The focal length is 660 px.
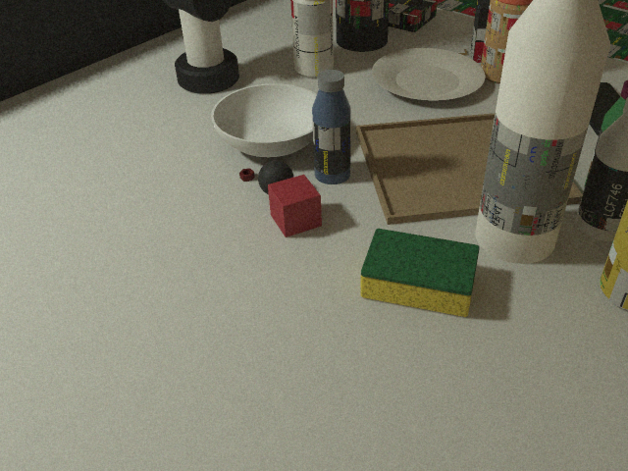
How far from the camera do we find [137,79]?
103.2 centimetres

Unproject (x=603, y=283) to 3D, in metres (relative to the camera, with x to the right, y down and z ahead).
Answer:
(0.290, 0.048, 0.647)

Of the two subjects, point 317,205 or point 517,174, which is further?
point 317,205

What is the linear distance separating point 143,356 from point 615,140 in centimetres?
50.7

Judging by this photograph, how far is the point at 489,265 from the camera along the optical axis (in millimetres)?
692

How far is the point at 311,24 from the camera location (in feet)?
3.152

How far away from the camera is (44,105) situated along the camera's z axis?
3.212 feet

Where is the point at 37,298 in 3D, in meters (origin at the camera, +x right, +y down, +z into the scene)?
(-0.278, 0.064, 0.678)

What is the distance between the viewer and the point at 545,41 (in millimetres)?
544

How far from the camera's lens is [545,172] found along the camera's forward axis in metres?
0.615

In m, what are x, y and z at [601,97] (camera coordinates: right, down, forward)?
(0.419, -0.200, 0.939)

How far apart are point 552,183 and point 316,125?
0.914 feet

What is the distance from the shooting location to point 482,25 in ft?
3.306

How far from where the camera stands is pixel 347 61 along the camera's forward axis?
1064 millimetres

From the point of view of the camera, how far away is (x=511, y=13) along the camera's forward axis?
91.6 centimetres

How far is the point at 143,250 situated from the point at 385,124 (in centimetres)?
36.9

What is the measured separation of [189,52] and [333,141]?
0.329 m

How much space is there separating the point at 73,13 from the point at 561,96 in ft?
2.519

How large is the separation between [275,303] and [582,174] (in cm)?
43.0
